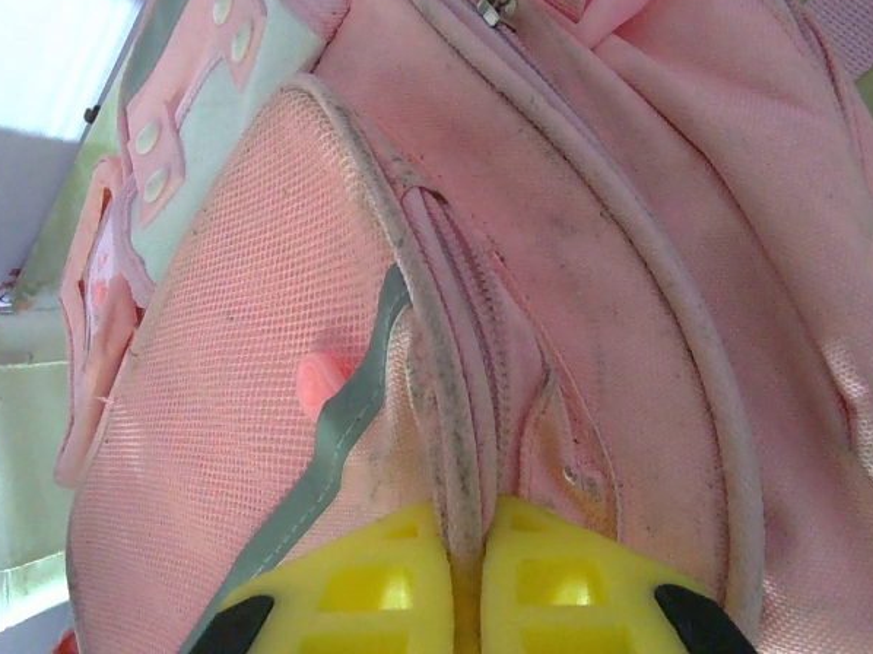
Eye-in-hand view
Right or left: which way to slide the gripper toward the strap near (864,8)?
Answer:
right
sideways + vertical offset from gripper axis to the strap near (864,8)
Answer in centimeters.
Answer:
right 10.9 / up 8.1
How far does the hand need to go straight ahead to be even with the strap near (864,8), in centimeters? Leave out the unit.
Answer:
10.1
